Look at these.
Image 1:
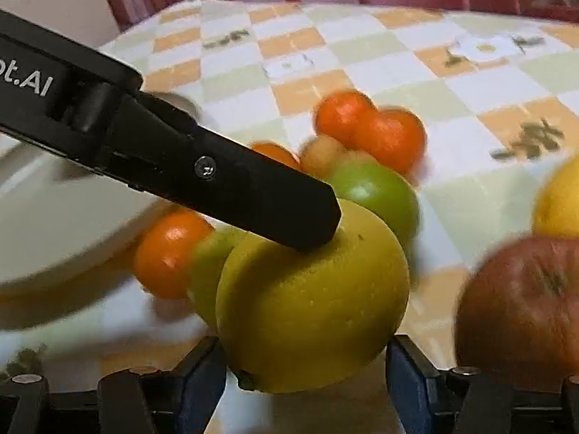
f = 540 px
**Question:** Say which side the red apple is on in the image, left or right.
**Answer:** right

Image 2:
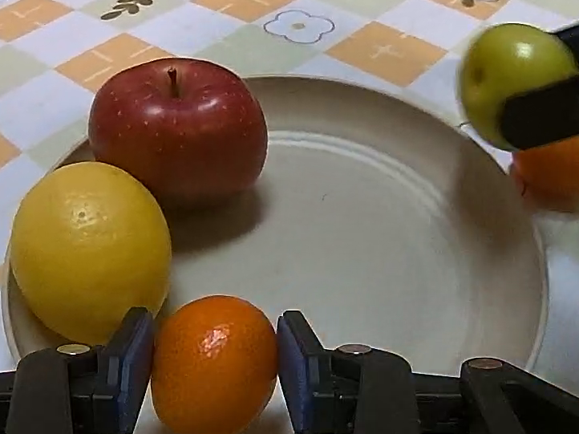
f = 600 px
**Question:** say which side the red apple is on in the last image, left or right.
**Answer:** left

